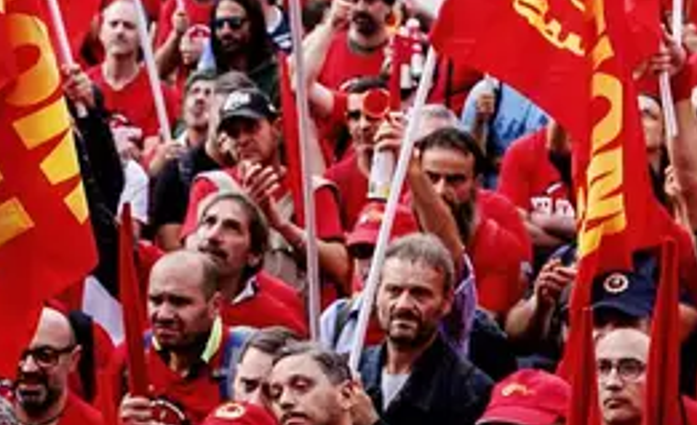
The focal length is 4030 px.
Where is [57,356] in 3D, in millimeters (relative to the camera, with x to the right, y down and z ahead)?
(-809, 401, 11212)

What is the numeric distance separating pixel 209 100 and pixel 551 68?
3.92m

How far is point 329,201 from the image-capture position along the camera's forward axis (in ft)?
45.5

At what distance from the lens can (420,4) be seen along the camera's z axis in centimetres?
1815

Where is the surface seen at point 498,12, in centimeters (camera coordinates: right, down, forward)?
(40, -53, 1068)

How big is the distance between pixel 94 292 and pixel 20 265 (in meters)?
2.54

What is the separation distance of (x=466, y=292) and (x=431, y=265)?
0.63 metres

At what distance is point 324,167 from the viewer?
49.4 feet

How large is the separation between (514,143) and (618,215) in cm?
417

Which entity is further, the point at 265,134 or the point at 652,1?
the point at 265,134

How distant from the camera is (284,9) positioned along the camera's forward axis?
17.8 meters

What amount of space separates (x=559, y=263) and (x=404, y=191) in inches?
24.8

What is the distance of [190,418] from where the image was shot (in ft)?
37.5

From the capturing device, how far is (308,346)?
10246mm

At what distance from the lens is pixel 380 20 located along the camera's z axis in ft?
54.5

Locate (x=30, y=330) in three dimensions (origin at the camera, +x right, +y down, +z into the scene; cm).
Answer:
(-81, 30, 1028)

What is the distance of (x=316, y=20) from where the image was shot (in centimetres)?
1840

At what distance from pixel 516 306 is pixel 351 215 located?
1.42 m

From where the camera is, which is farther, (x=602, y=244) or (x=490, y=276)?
(x=490, y=276)

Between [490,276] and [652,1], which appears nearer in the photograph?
[652,1]

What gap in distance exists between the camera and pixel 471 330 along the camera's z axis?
39.5ft
